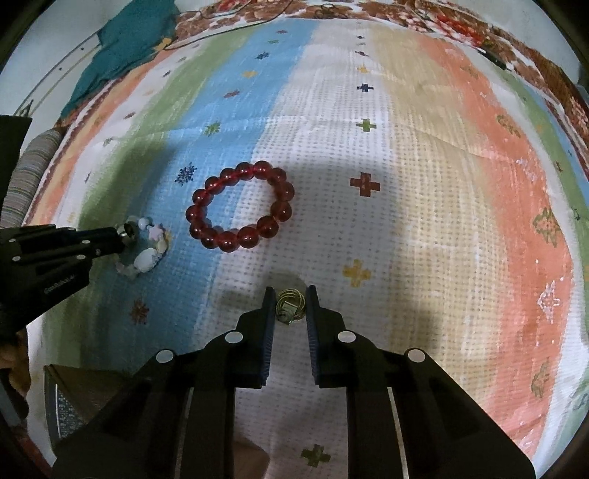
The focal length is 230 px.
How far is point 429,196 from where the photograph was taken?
0.13 m

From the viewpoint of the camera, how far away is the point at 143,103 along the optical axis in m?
0.25

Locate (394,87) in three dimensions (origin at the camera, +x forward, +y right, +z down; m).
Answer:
(0.181, 0.106, -0.161)

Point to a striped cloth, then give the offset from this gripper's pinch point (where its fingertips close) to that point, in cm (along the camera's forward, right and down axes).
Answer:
[404, 147], offset (1.8, 8.3, -10.8)

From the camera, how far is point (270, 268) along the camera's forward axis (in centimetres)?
13.1

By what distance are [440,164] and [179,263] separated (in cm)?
20.3

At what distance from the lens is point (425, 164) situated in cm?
14.0

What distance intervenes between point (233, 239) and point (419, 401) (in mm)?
127

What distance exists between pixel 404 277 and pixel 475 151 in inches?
5.58

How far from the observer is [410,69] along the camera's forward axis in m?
0.20

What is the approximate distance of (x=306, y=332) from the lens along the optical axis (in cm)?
11.5

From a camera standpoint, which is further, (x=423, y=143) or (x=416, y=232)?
(x=423, y=143)

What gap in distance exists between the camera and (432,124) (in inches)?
6.11

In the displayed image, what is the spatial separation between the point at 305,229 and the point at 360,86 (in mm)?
168

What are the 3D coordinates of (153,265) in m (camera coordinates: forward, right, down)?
(0.142, -0.103, 0.018)

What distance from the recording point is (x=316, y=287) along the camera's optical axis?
0.12 m

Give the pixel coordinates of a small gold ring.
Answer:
[289, 302]

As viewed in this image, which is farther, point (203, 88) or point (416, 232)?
point (203, 88)

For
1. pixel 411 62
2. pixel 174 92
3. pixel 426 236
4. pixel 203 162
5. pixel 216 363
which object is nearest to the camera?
pixel 216 363
